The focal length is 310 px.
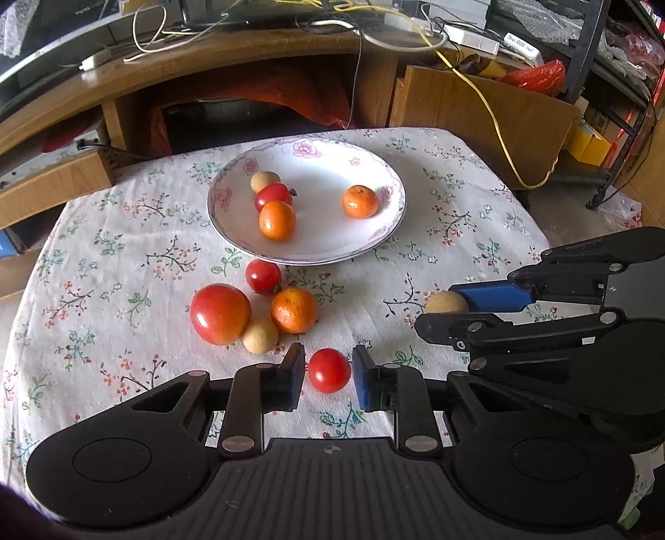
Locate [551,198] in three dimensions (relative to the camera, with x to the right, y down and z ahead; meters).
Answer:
(0.715, -0.266, 0.802)

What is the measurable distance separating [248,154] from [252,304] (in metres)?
0.169

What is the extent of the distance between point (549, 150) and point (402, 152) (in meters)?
0.418

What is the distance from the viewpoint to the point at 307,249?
26.2cm

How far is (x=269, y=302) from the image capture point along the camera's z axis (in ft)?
0.773

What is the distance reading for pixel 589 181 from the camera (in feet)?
2.479

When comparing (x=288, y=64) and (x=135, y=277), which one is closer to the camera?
(x=135, y=277)

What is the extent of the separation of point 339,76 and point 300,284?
20.08 inches

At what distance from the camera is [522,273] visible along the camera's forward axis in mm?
147

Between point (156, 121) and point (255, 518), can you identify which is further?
point (156, 121)

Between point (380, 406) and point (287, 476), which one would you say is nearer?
point (287, 476)

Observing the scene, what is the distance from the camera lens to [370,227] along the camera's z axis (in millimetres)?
275

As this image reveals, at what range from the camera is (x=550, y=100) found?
1.339ft

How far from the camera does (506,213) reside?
1.013 feet

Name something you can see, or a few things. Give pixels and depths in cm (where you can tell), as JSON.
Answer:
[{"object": "flowered tablecloth", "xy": [437, 232], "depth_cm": 29.4}, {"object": "wooden desk", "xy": [233, 57], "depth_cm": 28.4}, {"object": "tan fruit", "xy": [260, 334], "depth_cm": 20.2}, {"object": "large tomato", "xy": [220, 313], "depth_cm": 19.1}, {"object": "white plate", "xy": [307, 258]}, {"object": "small red tomato", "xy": [328, 370], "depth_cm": 17.9}]

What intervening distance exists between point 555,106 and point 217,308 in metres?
0.667

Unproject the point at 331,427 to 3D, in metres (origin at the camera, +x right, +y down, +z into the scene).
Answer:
(0.000, 0.096, 0.186)

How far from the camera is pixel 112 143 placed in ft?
1.033
